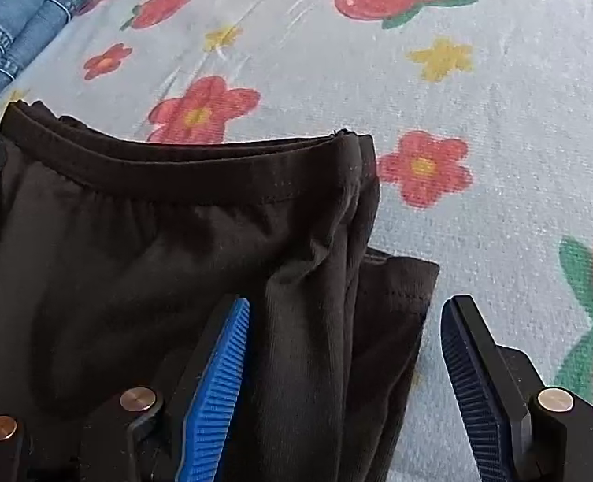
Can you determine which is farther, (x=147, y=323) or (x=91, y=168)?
(x=91, y=168)

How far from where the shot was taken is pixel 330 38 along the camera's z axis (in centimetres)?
21.5

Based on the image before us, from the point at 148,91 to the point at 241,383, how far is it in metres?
0.162

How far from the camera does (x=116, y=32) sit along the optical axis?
0.279m

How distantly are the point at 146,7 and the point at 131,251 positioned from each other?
21.1 cm

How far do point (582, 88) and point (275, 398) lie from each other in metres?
0.156

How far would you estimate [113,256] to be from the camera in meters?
0.157

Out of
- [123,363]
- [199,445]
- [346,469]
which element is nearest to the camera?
[199,445]

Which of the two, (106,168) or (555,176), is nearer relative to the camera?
(555,176)

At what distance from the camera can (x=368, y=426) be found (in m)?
0.111

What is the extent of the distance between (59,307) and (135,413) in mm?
88

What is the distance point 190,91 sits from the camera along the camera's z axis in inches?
8.51

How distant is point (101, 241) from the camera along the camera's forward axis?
0.162 meters

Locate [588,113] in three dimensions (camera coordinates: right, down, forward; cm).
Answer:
(10.6, -4.4, 15.3)

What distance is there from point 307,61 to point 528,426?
180mm

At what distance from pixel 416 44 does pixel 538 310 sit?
0.130 meters

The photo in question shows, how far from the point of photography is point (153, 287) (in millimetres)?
146

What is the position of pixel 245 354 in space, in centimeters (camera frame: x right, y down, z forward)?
(-1.3, 2.9, 12.2)

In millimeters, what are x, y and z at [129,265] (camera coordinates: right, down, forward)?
(-54, 9, 153)

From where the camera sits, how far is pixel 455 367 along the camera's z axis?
99mm

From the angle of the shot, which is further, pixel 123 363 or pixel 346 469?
pixel 123 363

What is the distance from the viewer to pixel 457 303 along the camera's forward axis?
102mm

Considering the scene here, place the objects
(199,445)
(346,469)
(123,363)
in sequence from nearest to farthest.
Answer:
1. (199,445)
2. (346,469)
3. (123,363)
